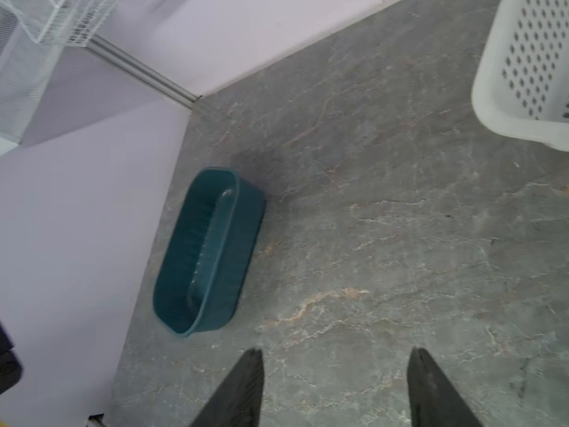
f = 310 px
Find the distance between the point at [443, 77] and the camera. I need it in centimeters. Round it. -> ~35 cm.
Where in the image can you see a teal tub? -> [207, 253]
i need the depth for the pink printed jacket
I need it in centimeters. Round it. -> Pink printed jacket not visible.
